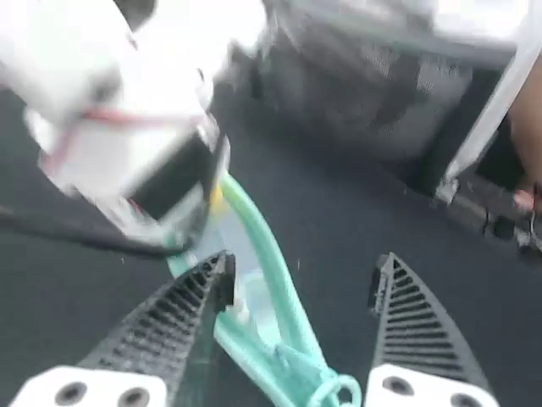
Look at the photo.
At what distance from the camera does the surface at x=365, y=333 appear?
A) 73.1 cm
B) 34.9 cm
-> B)
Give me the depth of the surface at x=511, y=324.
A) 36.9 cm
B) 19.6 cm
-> A)
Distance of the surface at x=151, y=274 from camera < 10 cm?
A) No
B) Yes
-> A)
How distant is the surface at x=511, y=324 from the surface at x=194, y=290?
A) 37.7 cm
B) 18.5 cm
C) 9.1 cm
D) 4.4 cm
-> A)
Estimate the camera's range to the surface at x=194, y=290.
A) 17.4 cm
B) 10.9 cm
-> B)
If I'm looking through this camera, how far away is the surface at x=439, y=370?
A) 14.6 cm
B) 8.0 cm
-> B)
